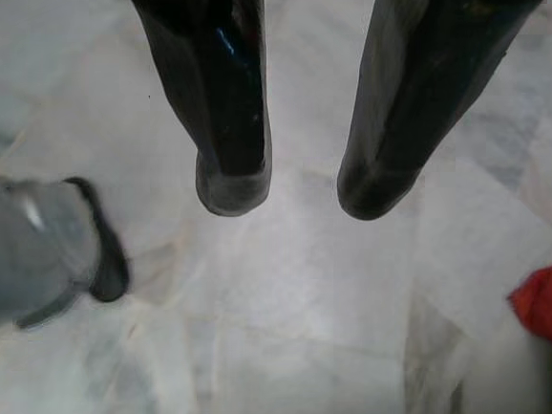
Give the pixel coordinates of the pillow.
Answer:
(549, 304)

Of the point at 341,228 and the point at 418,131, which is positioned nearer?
the point at 418,131

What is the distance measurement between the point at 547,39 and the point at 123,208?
1.019m

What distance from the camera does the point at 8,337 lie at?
53.2 cm

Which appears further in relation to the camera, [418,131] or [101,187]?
[101,187]

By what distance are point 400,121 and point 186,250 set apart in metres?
0.573

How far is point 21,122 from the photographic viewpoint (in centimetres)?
58.6

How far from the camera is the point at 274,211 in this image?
0.648m

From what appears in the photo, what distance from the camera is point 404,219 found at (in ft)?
2.281

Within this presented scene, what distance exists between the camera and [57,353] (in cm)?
54.1

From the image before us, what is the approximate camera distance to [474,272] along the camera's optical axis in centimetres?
71.2

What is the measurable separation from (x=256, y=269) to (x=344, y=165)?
539 millimetres

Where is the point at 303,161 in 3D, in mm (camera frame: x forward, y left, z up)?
(673, -48, 81)

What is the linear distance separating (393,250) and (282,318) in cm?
23.6

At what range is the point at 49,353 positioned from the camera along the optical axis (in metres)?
0.539

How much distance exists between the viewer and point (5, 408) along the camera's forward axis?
518mm

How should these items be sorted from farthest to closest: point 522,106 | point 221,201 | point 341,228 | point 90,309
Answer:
point 522,106, point 341,228, point 90,309, point 221,201

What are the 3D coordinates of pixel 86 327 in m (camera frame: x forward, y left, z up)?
(0.555, 0.281, -0.179)
